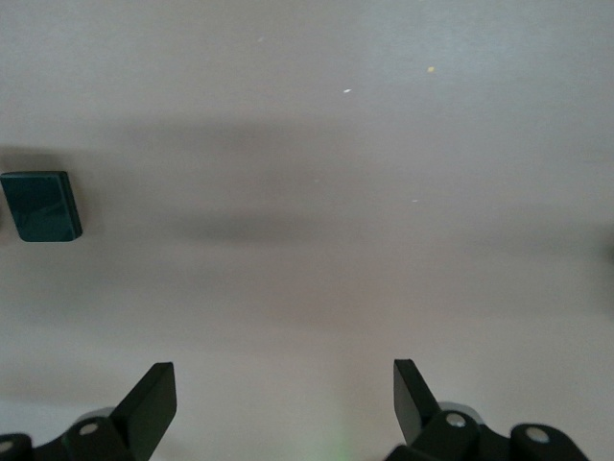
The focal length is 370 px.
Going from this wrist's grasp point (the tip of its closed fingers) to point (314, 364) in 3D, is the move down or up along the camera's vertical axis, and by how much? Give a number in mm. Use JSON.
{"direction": "down", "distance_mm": 119}

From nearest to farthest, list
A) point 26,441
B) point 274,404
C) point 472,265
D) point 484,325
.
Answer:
point 26,441
point 472,265
point 484,325
point 274,404

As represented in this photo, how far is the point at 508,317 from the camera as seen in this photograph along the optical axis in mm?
451

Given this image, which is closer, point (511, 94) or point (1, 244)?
point (511, 94)

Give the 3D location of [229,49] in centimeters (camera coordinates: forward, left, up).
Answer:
(36.4, 7.8, 18.0)

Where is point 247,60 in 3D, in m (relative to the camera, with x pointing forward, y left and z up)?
(0.367, 0.061, 0.171)

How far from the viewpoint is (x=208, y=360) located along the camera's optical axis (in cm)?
51.2

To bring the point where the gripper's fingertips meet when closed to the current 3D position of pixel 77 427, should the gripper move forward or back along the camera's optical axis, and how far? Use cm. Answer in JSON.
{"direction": "back", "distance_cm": 6.1}

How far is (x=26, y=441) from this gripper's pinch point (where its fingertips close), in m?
0.092

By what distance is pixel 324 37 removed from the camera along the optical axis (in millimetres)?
354

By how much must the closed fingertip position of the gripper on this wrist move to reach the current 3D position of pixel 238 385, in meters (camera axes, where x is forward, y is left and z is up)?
(0.362, 0.090, -0.158)

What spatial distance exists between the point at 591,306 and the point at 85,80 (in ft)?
2.043

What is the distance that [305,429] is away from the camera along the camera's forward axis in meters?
0.547

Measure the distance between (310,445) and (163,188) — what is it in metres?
0.430

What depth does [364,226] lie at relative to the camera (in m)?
0.422

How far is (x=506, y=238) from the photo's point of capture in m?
0.414

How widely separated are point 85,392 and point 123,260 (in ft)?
0.815

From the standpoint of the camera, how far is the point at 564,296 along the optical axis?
0.434 metres

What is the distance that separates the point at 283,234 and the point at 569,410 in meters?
0.453

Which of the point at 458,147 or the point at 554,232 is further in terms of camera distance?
the point at 554,232

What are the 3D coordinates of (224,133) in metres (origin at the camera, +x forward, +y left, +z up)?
(0.395, 0.091, 0.105)

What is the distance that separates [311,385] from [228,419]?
14.4cm

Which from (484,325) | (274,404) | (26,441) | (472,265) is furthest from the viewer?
(274,404)

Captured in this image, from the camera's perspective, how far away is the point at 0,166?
1.404 ft

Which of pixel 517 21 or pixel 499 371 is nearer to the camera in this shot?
pixel 517 21

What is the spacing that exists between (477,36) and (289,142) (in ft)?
0.673

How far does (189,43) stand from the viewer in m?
0.365
